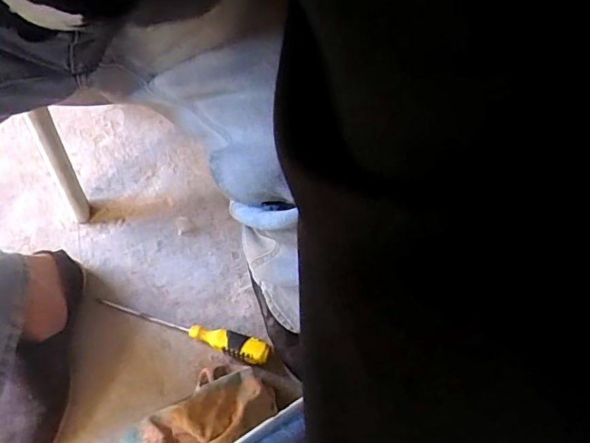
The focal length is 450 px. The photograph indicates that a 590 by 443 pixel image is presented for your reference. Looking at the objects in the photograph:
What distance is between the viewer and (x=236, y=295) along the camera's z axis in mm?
617

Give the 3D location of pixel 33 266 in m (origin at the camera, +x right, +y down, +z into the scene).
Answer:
(-0.304, 0.052, 0.526)

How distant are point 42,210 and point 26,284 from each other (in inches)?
8.88

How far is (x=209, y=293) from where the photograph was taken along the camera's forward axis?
62.0cm

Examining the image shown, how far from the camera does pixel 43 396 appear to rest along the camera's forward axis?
1.702 feet

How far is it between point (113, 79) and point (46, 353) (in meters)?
0.333

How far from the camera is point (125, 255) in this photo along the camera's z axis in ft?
2.141

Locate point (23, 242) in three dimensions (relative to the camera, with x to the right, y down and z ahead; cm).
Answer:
(-40.6, 3.2, 67.5)

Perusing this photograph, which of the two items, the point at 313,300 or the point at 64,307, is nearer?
the point at 313,300

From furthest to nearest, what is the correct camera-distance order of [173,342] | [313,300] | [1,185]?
[1,185]
[173,342]
[313,300]

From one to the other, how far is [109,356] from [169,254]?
155 millimetres

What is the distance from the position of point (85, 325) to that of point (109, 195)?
8.04 inches

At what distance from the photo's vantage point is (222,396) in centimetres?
49.3

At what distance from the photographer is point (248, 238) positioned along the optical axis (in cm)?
50.7

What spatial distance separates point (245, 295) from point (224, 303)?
0.030 meters

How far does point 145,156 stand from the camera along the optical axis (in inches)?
28.65

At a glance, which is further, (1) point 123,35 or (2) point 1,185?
(2) point 1,185

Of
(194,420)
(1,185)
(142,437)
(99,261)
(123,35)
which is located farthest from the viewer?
(1,185)

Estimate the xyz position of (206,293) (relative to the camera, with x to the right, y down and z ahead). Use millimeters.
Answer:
(-121, 99, 620)

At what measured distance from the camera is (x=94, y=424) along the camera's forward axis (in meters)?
0.545

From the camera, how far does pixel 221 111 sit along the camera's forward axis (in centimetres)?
25.0

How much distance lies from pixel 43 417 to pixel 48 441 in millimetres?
32

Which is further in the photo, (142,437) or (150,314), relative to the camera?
(150,314)
